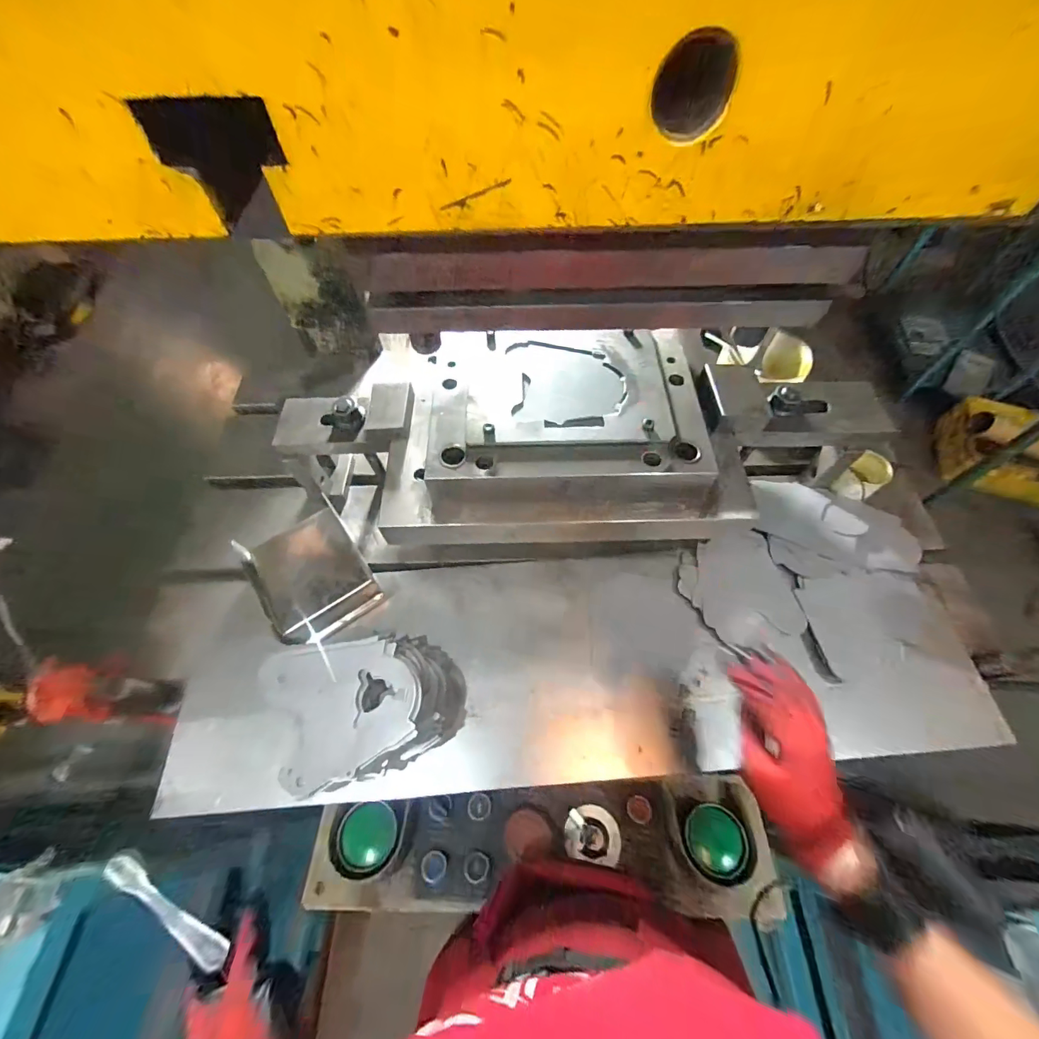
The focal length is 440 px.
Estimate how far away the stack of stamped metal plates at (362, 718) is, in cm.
48.8
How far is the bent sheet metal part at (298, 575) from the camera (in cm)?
60.1
